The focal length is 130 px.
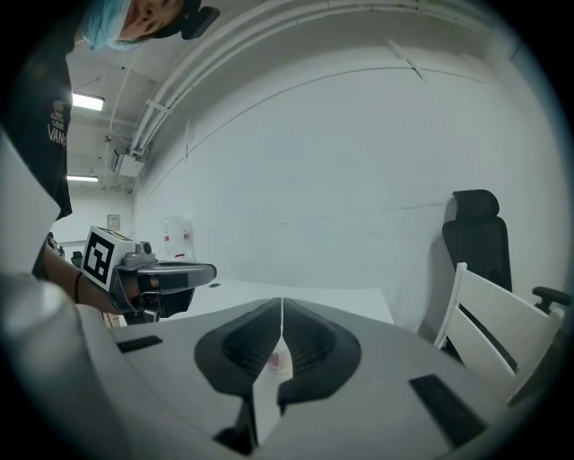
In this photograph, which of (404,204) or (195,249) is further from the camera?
(195,249)

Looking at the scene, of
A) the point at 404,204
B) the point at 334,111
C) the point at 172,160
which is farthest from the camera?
the point at 172,160

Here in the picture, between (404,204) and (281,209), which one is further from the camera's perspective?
(281,209)

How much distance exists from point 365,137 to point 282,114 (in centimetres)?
60.8

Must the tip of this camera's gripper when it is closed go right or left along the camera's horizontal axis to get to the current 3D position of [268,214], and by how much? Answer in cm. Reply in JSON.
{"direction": "left", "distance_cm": 10.5}

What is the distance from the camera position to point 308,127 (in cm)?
74.7

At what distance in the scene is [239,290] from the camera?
22.71 inches

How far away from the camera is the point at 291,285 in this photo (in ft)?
2.740

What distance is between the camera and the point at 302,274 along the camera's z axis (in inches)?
31.67

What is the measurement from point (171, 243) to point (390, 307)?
180.4 cm

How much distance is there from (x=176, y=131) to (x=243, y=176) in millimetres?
1873

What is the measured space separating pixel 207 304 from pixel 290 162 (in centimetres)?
87.0

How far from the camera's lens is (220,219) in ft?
3.495

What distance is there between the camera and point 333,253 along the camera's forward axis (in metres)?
0.732

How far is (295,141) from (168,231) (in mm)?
1374

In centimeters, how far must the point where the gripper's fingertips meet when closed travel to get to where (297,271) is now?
74.5

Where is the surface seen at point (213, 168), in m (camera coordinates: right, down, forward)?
(-0.655, -0.563, 1.091)

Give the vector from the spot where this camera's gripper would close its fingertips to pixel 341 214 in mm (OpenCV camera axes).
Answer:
(311, -140, 601)

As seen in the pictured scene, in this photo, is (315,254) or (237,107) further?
(237,107)

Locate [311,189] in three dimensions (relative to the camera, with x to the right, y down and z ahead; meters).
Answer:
(0.152, -0.240, 0.765)

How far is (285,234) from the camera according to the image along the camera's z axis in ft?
2.755

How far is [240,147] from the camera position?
37.81 inches

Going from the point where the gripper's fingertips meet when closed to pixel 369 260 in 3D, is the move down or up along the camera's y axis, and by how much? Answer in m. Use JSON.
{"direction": "down", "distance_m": 0.113}

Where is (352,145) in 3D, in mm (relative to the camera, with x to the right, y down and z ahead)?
(384, -481, 656)

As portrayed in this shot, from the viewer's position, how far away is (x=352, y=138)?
653 millimetres

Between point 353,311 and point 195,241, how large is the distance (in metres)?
1.447

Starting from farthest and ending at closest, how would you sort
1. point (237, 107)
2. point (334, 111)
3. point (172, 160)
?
point (172, 160)
point (237, 107)
point (334, 111)
